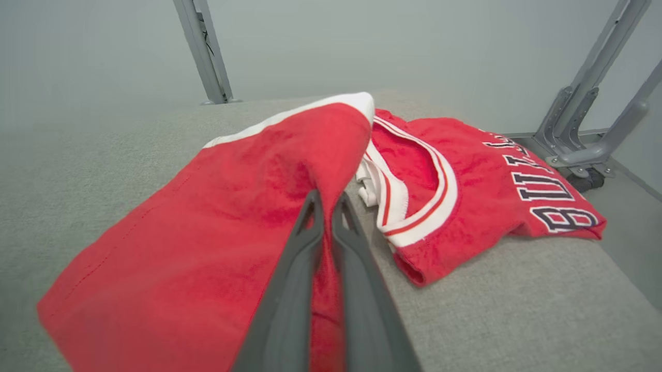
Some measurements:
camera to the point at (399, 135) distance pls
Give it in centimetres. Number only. 25.2
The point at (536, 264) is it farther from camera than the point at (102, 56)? No.
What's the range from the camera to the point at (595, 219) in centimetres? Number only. 19.4
